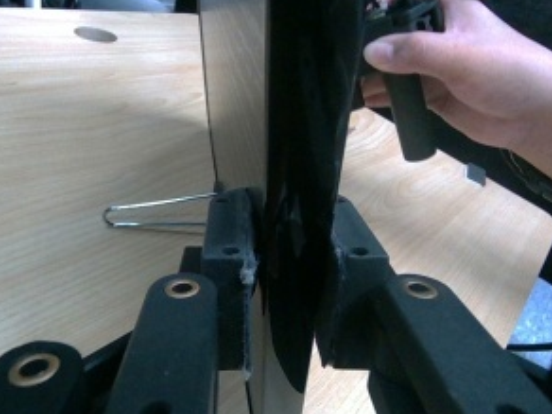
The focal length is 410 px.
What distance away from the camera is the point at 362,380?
0.219 m

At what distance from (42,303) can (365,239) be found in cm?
17.3

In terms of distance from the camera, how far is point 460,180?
0.470m

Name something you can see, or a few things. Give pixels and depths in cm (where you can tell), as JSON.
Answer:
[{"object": "wire stand", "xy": [154, 212]}, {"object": "board", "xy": [305, 127], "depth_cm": 6.9}]

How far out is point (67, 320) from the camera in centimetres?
18.8

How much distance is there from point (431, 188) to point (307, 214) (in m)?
0.387

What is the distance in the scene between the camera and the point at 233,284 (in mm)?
79

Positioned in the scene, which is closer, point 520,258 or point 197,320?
point 197,320

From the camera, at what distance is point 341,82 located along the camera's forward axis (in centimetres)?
6.6

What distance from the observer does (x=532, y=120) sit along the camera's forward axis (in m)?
0.266

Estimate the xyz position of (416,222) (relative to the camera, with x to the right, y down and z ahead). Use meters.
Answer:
(0.121, 0.013, 0.369)

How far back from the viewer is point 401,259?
12.49 inches

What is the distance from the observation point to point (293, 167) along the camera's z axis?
7.2cm

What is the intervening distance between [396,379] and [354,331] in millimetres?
13

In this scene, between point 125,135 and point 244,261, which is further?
point 125,135

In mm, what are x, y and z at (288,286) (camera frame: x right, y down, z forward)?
(2, 16, 83)

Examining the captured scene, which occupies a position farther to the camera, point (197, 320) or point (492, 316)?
point (492, 316)

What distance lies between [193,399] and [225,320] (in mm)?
31
